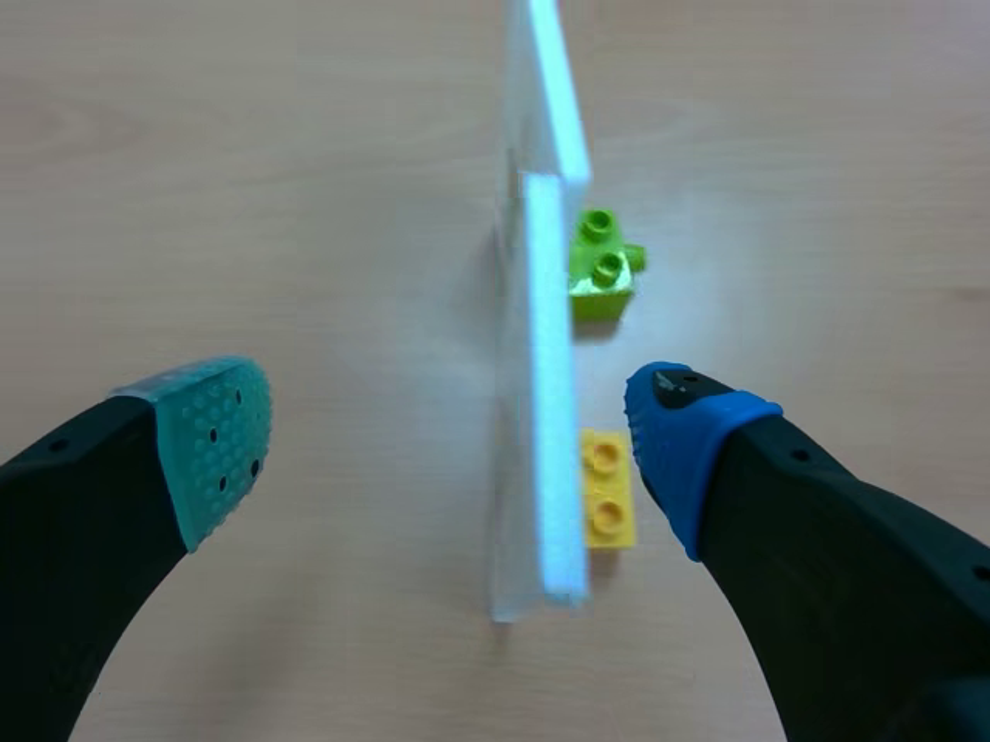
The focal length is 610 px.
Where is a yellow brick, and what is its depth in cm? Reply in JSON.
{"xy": [607, 492], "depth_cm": 18.7}
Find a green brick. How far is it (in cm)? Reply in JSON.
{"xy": [602, 271], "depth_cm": 20.2}
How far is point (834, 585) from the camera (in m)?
0.074
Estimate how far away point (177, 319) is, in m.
0.211
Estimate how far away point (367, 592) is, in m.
0.182
